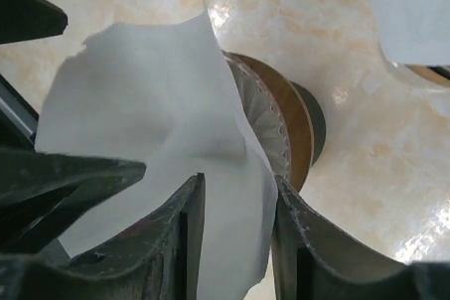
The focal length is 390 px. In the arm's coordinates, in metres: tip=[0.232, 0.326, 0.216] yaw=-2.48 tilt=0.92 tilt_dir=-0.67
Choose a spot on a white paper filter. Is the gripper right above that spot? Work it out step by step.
White paper filter: at (174, 121)
Spot straight below the gripper: (306, 155)
Offset right in the image ≈ -0.026 m
Offset up in the image ≈ 0.024 m
Image right, in the arm's axes = (cos(yaw), sin(yaw)) = (cos(-2.48), sin(-2.48)) = (-0.789, -0.614)
Image up, in the arm's axes = (-sin(yaw), cos(yaw)) = (0.614, -0.789)
Move = offset right · image right + offset up · image up = -0.026 · (-0.789, -0.614) + 0.024 · (0.614, -0.789) = (0.035, -0.003) m
Target = tip + move = (0.232, 0.326) + (0.035, -0.003) = (0.267, 0.323) m
Distance to move = √(0.035² + (-0.003)²) = 0.035 m
Lined up (within 0.02 m)? 0.035 ≥ 0.02, so no
